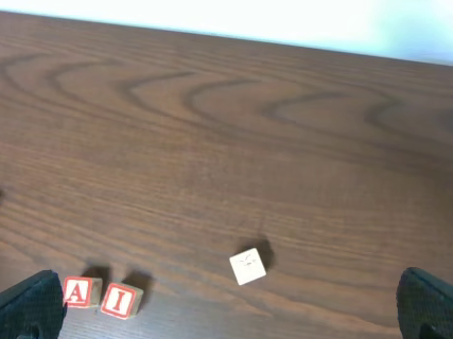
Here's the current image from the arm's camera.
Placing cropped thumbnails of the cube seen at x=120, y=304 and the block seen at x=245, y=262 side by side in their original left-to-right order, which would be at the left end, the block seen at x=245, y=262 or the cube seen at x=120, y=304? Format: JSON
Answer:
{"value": "the cube"}
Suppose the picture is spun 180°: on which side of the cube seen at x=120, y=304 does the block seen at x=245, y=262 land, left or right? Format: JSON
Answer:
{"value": "left"}
